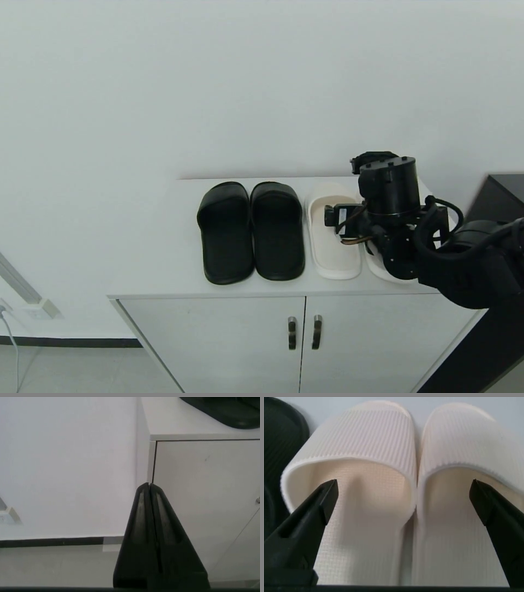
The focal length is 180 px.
Operator: Answer this for the image: the black slippers at (244, 410) closer to the camera than the spot at (104, 498)?
a: No
b: Yes
Robot: b
Operator: Along the viewing direction, how far away is the spot at (122, 478)?
a: 107 centimeters
b: 62 centimeters
c: 187 centimeters
Robot: b
Operator: Tell which is farther away: the spot at (33, 535) or the spot at (257, 433).
a: the spot at (257, 433)
b: the spot at (33, 535)
Robot: b
Operator: Which is farther from the spot the photo was taken from, the spot at (79, 522) or the spot at (257, 495)?
a: the spot at (257, 495)
b: the spot at (79, 522)
Robot: b
Operator: How far off is the spot at (43, 562) from whoever took this picture?
a: 55 centimeters
b: 83 centimeters
Robot: b
Operator: Estimate the true distance between the black slippers at (244, 410) and the spot at (33, 535).
a: 61 centimeters
b: 89 centimeters
c: 128 centimeters
Robot: b
